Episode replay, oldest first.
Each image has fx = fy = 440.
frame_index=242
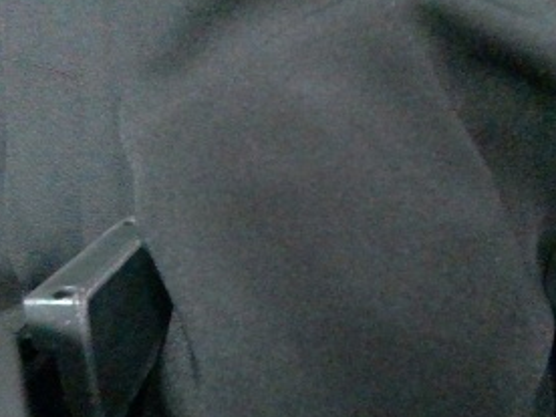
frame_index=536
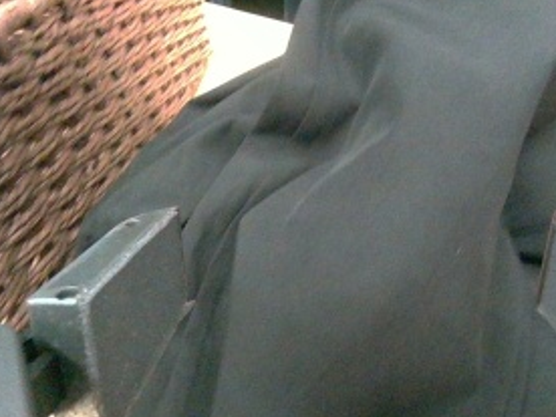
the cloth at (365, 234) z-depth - 131 mm
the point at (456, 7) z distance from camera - 162 mm
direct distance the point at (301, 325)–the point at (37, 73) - 153 mm
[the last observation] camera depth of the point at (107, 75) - 243 mm
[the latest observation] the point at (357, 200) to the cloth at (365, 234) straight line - 12 mm
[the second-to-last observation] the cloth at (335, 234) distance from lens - 70 mm
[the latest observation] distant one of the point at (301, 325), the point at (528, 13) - The point at (528, 13)
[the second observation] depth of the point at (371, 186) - 138 mm
